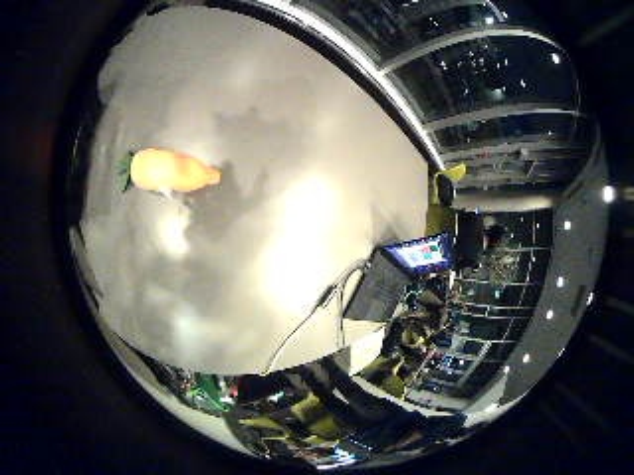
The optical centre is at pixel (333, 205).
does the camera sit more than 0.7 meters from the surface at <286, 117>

No.

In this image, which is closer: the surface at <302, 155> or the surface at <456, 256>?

surface at <302, 155>

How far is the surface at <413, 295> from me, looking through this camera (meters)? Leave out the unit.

0.613

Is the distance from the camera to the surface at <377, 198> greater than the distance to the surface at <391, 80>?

No.

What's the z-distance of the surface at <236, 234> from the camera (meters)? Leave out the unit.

0.227

